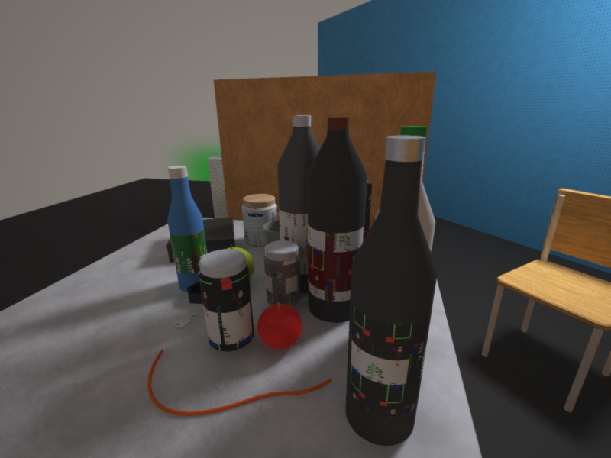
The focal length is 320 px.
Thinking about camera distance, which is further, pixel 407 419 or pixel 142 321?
pixel 142 321

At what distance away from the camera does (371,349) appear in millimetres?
290

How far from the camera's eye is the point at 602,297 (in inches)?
54.21

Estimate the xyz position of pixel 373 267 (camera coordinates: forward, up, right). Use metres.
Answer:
(0.268, -0.032, 0.058)

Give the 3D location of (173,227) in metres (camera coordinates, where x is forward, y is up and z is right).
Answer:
(0.558, 0.003, -0.231)

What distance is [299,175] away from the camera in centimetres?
51.5

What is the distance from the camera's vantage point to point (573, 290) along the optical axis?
1.43 m

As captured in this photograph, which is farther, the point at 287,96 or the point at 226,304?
the point at 287,96

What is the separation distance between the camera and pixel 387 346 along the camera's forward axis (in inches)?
11.08

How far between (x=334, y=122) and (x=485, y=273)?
2.54m

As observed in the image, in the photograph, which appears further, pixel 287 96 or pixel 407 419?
pixel 287 96

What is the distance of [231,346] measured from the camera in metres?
0.45

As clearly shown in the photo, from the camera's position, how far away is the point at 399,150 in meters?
0.24

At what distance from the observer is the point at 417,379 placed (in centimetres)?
30.6

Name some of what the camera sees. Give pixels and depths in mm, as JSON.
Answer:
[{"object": "bottle", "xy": [334, 221], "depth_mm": 451}, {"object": "jar", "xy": [257, 217], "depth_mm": 760}]

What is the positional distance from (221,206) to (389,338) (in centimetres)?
260.7

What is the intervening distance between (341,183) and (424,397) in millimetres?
283

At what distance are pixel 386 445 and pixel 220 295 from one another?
25.2 centimetres
